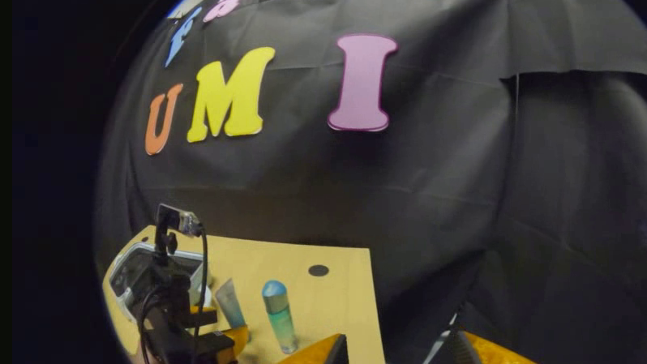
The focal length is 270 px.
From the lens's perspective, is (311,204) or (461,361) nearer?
(461,361)

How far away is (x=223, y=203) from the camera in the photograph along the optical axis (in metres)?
0.86

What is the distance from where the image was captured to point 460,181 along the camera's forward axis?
0.74 meters

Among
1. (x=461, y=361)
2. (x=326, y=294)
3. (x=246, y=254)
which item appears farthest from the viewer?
(x=246, y=254)

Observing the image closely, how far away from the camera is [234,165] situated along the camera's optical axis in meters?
0.83

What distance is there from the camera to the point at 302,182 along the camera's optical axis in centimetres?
81.2

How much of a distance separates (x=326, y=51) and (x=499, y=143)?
62.6 cm

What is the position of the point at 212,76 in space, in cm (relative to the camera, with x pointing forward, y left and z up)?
(79.2, 40.6, 42.7)

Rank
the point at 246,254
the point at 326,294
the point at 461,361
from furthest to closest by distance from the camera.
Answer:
the point at 246,254 > the point at 326,294 > the point at 461,361

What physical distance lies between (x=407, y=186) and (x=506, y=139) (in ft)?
1.21

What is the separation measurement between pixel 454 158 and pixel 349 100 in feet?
1.21

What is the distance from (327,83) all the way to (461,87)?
397 mm

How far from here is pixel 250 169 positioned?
83.0cm

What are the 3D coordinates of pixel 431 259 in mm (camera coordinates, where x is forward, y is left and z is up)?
(798, -358, -288)

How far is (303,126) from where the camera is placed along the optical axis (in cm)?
78.0

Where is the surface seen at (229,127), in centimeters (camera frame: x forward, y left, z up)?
(81.7, 31.2, 21.1)

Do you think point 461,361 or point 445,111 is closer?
point 461,361

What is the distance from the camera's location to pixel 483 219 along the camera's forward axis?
0.75 m

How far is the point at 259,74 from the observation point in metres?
0.78

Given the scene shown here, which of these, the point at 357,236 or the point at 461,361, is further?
the point at 357,236

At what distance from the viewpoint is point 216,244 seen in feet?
2.78

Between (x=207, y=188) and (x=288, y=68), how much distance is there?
0.49 m

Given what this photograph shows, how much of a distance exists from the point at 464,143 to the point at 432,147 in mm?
105
